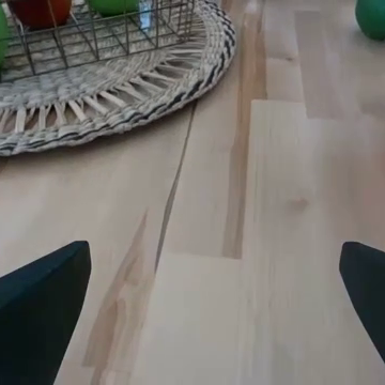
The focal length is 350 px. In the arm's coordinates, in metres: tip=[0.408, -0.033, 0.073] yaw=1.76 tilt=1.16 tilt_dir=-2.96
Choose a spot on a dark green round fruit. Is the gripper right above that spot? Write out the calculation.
Dark green round fruit: pixel (381, 16)
Spot straight below the gripper: (207, 345)
Error right in the picture: about 0.179 m
Error up in the picture: about 0.296 m
Picture right, in the arm's axes = (cos(yaw), sin(yaw)) = (cos(1.76), sin(1.76)) = (-0.188, 0.982)
Picture up, in the arm's axes = (-sin(yaw), cos(yaw)) = (-0.982, -0.188)
Move = error right * picture right + error up * picture up = 0.179 * (-0.188, 0.982) + 0.296 * (-0.982, -0.188) = (-0.324, 0.120) m
New position = tip + move = (0.408, -0.033) + (-0.324, 0.120) = (0.084, 0.087) m
Length of the move = sqrt((-0.324)^2 + 0.120^2) = 0.346 m
Lined up (within 0.02 m)? 0.346 >= 0.02, so no
